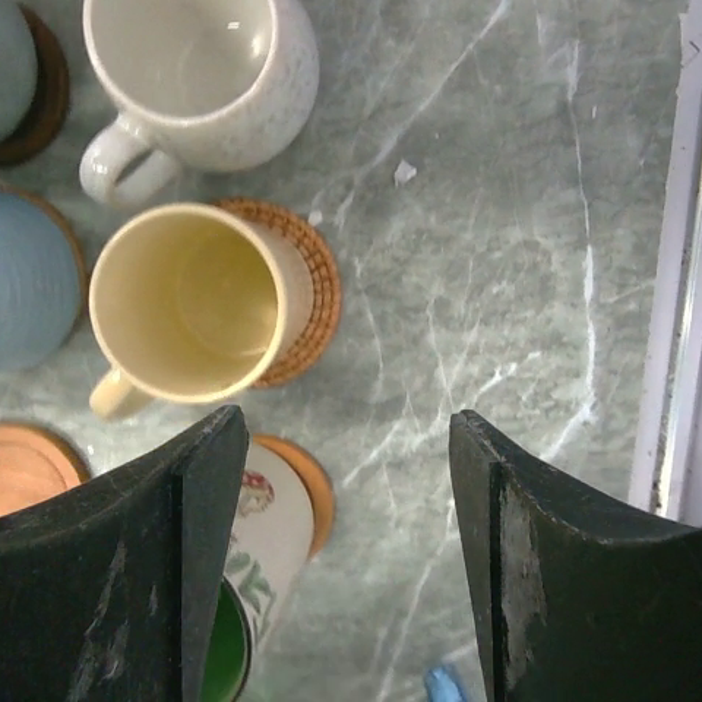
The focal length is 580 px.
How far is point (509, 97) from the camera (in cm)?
31.1
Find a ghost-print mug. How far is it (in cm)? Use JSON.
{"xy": [209, 81], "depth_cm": 30.2}
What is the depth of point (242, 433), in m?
0.145
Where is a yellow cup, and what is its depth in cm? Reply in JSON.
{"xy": [201, 296], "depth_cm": 31.9}
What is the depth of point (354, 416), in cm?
34.1
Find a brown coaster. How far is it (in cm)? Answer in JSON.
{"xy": [281, 220], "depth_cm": 31.9}
